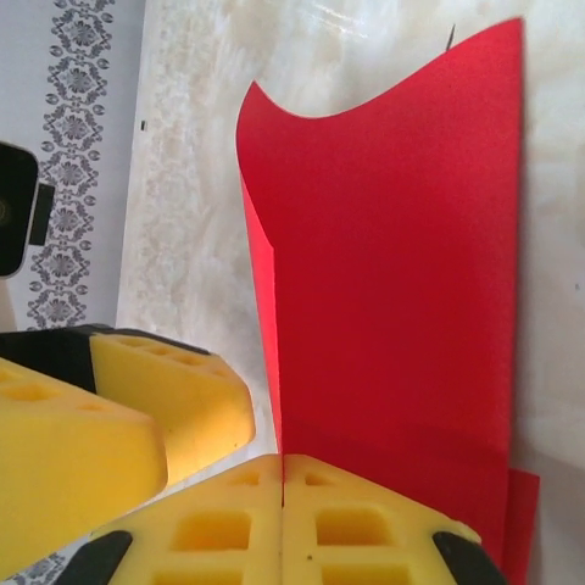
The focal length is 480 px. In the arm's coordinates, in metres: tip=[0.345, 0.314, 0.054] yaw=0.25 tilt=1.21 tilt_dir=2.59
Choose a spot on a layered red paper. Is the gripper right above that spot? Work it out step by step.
Layered red paper: pixel (382, 204)
Where the gripper would land: (286, 478)
Error right in the picture ≈ 0.001 m
Error up in the picture ≈ 0.066 m
Picture right, in the arm's axes = (cos(yaw), sin(yaw)) = (cos(0.25), sin(0.25)) = (0.969, 0.247)
Picture up, in the arm's axes = (-sin(yaw), cos(yaw)) = (-0.247, 0.969)
Move = error right × picture right + error up × picture up = 0.001 × (0.969, 0.247) + 0.066 × (-0.247, 0.969) = (-0.015, 0.064) m
Target = tip + move = (0.345, 0.314) + (-0.015, 0.064) = (0.330, 0.378) m
Length of the move = √((-0.015)² + 0.064²) = 0.066 m
Lined up (within 0.02 m)? 0.066 ≥ 0.02, so no
